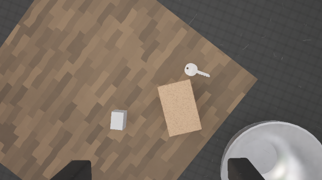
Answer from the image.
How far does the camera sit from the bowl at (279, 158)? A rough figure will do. 35 centimetres
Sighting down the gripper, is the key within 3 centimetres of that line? no
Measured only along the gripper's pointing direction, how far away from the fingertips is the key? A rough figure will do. 24 centimetres
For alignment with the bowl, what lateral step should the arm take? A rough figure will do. right by 19 centimetres
